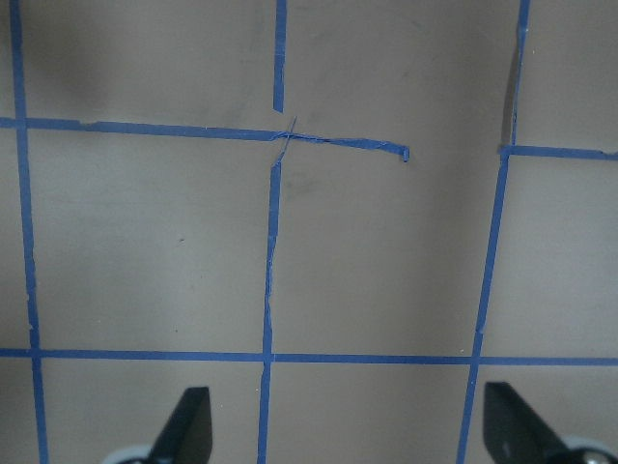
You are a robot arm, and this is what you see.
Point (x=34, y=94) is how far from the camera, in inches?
16.7
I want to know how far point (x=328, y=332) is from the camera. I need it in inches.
19.5
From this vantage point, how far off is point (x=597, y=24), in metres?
0.446
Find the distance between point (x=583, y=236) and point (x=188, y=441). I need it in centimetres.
50.4
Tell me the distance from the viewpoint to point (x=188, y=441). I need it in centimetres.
12.0
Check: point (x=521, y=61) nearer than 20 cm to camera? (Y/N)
N
